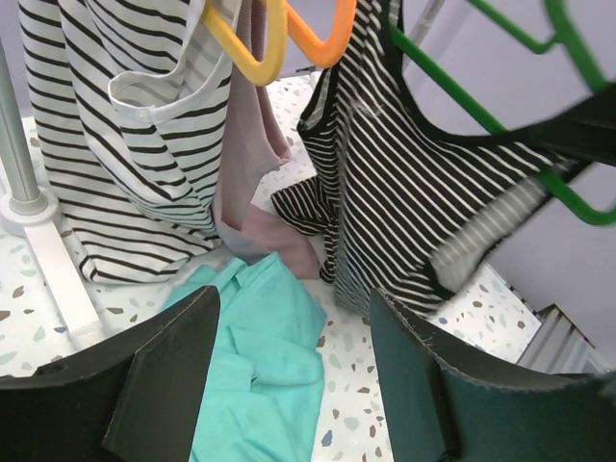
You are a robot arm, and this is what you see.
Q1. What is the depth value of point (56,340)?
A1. 0.384 m

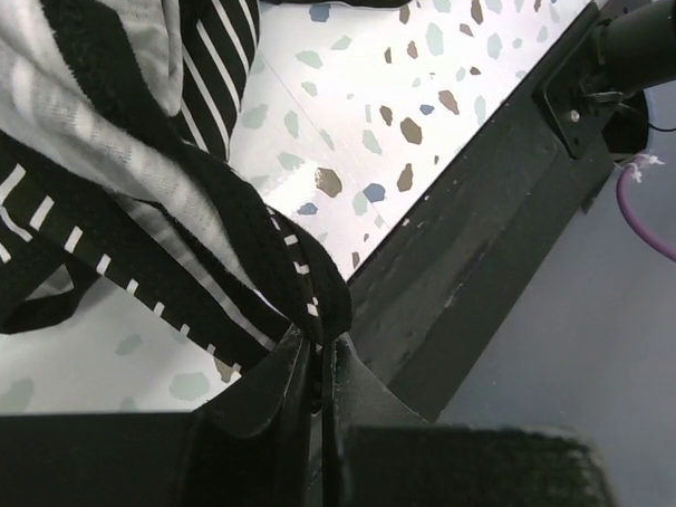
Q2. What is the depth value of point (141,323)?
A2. 0.200 m

